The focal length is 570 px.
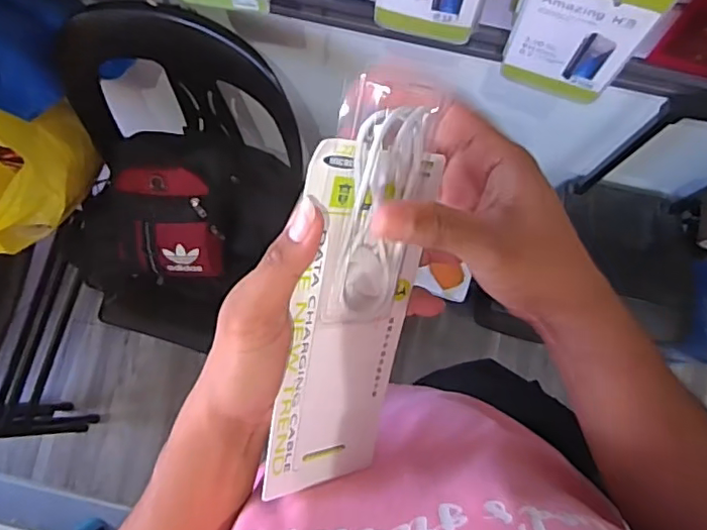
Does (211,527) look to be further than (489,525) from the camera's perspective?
Yes

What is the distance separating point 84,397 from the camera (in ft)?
4.735

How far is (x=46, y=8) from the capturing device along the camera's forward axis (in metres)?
0.778

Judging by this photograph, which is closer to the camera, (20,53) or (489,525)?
(489,525)

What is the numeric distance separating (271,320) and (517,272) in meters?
0.126

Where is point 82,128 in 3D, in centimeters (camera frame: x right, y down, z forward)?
(-44.6, -22.3, 94.7)

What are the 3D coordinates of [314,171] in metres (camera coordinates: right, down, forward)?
(-0.019, -0.046, 0.283)

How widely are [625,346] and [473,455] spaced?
0.112m

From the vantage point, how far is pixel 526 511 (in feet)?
0.904

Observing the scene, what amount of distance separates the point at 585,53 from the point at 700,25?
0.171 meters

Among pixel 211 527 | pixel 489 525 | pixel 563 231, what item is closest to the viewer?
pixel 489 525

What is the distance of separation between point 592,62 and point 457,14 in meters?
0.123

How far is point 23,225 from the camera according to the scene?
815 mm

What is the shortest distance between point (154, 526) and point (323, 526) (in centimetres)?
11.8

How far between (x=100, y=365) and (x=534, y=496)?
1379 mm

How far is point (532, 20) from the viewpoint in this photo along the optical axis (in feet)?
1.476

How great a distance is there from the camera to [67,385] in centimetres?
143.3

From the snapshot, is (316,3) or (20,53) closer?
(316,3)

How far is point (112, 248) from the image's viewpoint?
1.057m

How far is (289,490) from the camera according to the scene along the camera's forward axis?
33.2 centimetres

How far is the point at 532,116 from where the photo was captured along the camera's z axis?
0.912 m

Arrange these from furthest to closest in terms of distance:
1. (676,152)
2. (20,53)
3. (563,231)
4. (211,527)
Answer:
1. (676,152)
2. (20,53)
3. (211,527)
4. (563,231)

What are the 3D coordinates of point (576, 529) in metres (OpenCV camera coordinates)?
(0.105, 0.126, 0.267)
